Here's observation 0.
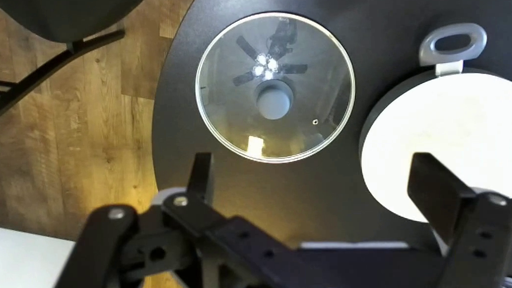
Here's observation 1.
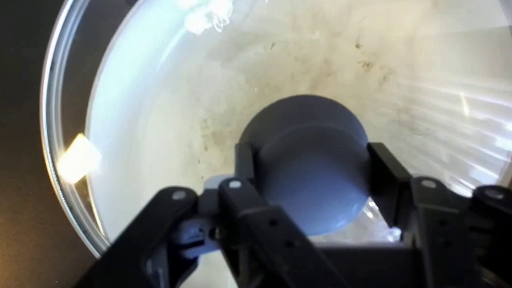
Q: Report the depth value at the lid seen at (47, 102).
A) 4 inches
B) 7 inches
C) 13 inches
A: B
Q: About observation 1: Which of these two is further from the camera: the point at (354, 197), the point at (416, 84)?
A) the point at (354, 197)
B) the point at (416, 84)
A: B
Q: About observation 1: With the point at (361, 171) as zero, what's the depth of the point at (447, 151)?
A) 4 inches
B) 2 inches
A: A
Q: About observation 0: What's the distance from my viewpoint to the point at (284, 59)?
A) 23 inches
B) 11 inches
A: A
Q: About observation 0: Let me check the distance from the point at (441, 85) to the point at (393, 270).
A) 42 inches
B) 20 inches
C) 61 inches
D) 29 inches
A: B
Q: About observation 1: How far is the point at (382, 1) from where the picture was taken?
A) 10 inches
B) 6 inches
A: A
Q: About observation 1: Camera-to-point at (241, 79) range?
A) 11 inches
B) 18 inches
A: A
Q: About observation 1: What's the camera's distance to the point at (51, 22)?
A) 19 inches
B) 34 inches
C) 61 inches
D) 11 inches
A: D
